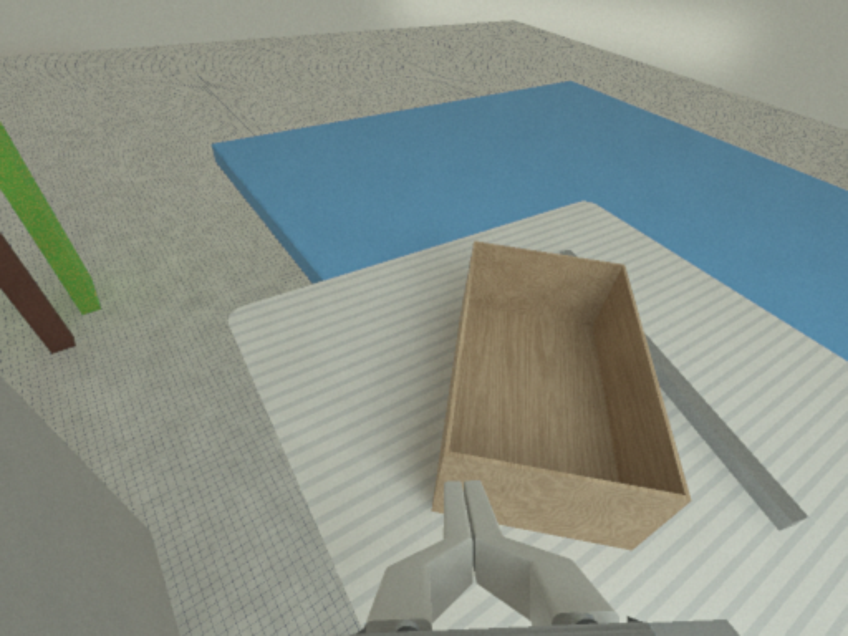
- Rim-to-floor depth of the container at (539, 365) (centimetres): 6.4 cm
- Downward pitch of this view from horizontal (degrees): 44°
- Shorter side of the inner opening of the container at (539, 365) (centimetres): 10.9 cm
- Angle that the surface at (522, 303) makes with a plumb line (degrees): 0°
